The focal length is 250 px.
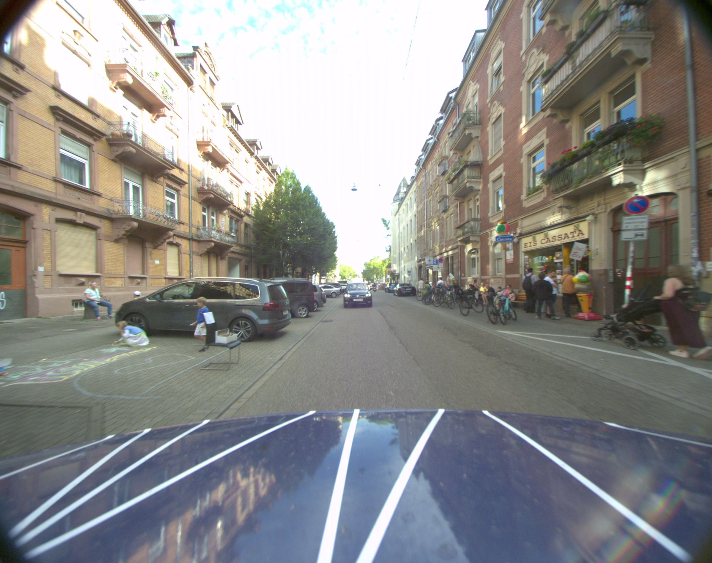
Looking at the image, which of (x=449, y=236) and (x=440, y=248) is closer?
(x=449, y=236)

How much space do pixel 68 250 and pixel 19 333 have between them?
452 centimetres

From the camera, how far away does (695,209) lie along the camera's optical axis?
5852 millimetres

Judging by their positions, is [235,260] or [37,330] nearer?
[37,330]

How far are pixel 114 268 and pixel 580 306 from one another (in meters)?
20.1

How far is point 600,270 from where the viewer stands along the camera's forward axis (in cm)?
823

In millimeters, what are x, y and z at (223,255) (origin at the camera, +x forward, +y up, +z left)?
(21219, 2430, 11393)

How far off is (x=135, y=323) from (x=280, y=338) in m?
3.72

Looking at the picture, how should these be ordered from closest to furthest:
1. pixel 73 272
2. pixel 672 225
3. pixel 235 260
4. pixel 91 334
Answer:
pixel 672 225, pixel 91 334, pixel 73 272, pixel 235 260

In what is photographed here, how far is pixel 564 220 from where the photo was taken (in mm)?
9687

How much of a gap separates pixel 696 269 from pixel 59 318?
792 inches

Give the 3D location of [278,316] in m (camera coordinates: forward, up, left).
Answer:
(6.82, -0.88, 2.15)

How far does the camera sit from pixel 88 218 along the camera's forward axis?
1113 cm

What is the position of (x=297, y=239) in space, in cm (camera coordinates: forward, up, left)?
(2604, 472, 628)

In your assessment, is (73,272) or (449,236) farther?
(449,236)

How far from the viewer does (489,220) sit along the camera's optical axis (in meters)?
15.3

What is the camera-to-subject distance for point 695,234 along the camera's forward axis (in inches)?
231

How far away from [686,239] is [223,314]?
11.6 m

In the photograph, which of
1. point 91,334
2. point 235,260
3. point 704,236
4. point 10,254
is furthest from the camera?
point 235,260

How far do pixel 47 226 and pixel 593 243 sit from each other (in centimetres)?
1994

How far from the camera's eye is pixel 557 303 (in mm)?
9952

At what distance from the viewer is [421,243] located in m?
31.8

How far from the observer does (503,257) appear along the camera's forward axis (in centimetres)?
1377
